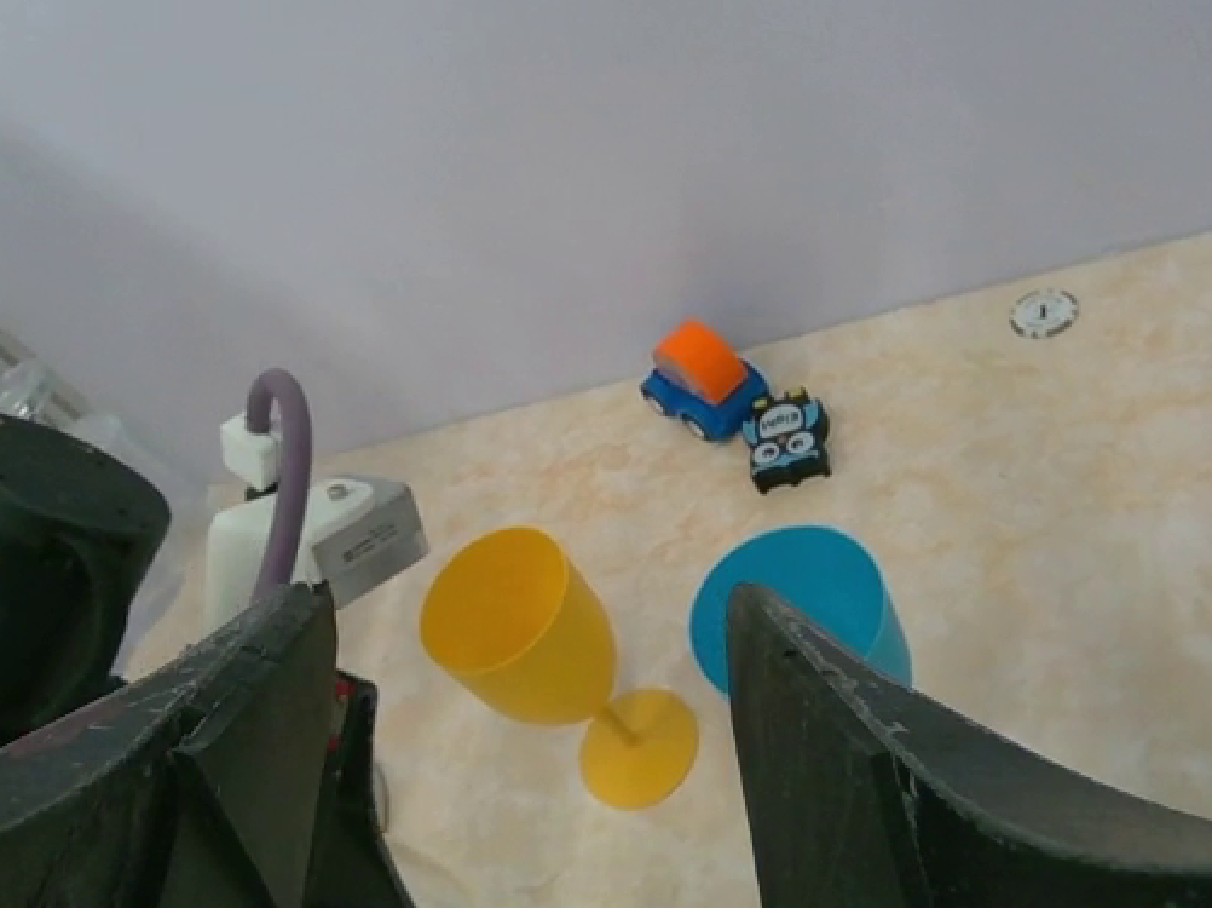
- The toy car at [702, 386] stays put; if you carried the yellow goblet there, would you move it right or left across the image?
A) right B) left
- A
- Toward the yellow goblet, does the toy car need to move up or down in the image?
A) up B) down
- B
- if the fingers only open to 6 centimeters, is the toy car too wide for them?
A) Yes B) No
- A
